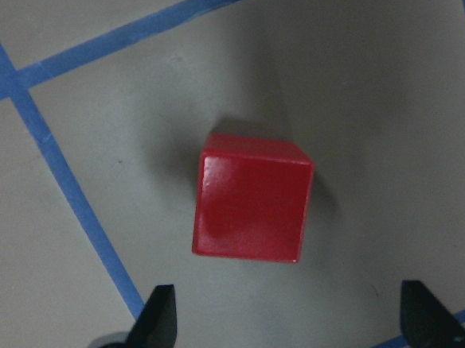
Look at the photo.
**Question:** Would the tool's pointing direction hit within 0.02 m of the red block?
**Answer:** no

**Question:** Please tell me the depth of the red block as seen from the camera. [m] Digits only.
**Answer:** 0.157

